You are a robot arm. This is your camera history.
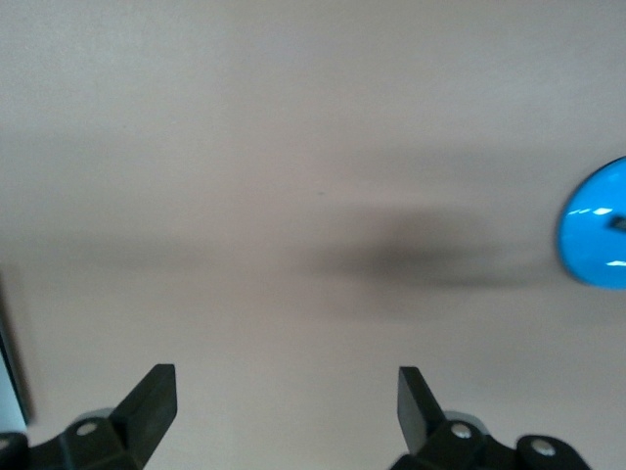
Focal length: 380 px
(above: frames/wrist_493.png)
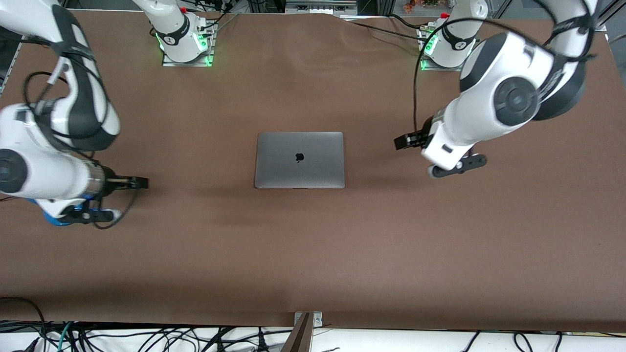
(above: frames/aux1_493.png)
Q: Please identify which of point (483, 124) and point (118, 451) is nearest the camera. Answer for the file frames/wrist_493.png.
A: Point (118, 451)
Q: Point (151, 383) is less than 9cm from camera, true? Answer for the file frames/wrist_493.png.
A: Nope
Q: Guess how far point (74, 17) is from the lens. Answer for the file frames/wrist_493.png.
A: ~30.1cm
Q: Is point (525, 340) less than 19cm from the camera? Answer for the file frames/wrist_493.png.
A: Nope
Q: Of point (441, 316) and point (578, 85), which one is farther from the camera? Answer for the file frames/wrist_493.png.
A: Point (441, 316)
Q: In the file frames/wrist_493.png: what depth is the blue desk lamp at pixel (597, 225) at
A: ~36.2cm
